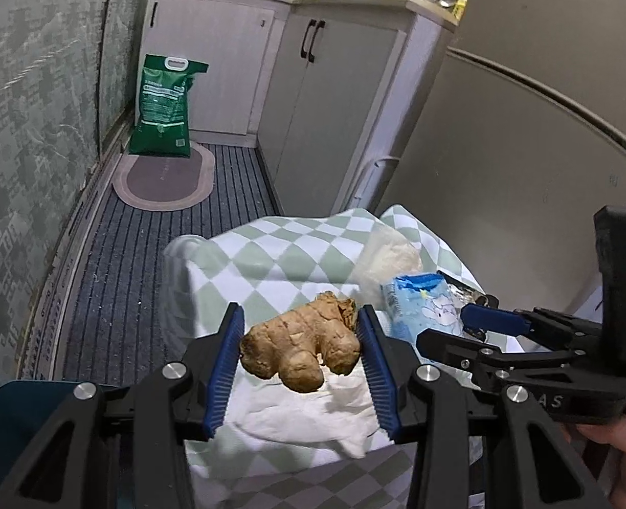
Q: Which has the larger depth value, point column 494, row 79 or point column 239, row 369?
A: point column 494, row 79
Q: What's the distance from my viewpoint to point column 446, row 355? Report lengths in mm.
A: 160 mm
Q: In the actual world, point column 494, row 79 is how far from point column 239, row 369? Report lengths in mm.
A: 460 mm
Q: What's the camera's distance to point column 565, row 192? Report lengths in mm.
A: 263 mm
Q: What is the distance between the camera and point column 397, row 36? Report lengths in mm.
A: 429 mm
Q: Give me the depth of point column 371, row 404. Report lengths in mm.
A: 185 mm
